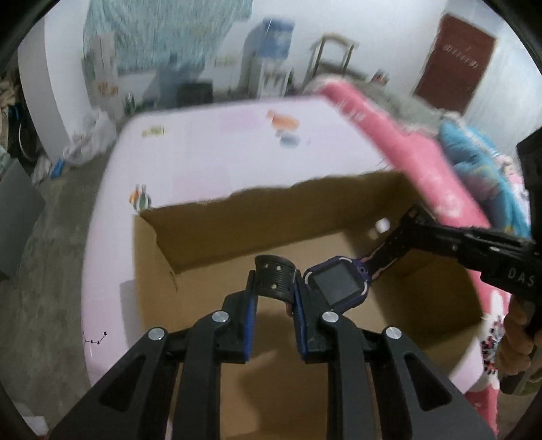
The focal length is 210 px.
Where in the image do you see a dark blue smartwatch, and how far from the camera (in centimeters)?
(338, 284), 11.9 centimeters

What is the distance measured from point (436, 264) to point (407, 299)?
2.77 inches

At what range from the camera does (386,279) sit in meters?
0.251

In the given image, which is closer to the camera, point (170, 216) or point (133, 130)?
point (170, 216)

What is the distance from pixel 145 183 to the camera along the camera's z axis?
294 mm

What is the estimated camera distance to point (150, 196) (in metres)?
0.282

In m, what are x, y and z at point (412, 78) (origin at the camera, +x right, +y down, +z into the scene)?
(1.800, -1.920, 1.680)

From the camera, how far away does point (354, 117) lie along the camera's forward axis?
499 mm

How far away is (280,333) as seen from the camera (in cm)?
20.4

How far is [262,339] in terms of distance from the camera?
19.8cm

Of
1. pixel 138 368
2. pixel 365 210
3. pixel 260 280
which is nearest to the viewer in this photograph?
pixel 138 368

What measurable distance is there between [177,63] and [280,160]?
1.547 meters

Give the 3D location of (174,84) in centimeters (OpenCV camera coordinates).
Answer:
(-76.3, -114.2, 123.6)

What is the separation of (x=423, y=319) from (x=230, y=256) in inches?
10.47

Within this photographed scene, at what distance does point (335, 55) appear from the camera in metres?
1.412

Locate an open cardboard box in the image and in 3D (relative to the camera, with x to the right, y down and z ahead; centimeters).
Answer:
[236, 223], at (-3.1, -0.4, 18.9)

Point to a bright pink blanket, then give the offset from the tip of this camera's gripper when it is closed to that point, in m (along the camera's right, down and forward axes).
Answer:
[407,149], offset (0.339, -0.232, 0.284)

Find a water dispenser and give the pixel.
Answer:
(271, 50)

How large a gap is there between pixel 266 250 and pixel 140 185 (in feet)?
0.775

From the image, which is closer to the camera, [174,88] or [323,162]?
[323,162]

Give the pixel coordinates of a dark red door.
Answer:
(453,60)

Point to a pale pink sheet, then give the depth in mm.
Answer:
[220,149], 359 mm

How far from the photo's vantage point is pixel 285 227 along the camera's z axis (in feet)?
0.727
